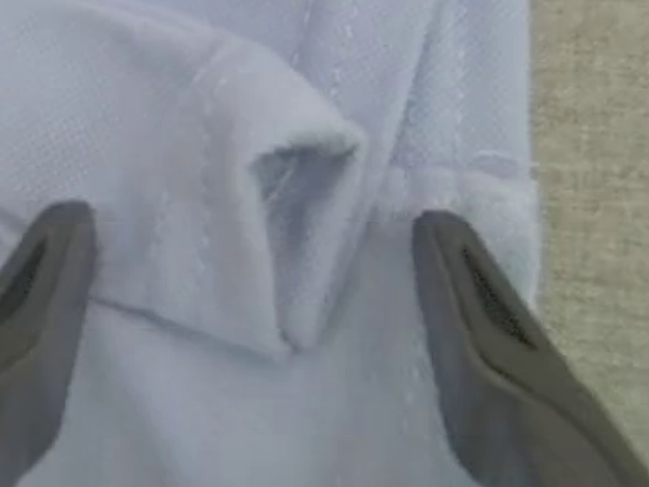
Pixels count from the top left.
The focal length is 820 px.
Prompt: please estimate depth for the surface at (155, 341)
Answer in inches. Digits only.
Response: 4.5

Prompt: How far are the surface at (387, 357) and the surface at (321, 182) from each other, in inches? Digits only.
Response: 1.0

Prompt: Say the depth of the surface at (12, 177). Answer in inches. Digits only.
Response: 4.5

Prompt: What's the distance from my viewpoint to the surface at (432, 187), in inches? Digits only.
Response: 4.7

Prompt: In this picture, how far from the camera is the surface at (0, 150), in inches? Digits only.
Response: 4.5

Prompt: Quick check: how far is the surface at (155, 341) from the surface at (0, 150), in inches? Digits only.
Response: 1.4

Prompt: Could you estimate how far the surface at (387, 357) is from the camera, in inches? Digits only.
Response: 4.6

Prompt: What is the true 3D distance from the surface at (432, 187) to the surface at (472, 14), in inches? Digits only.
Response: 1.0

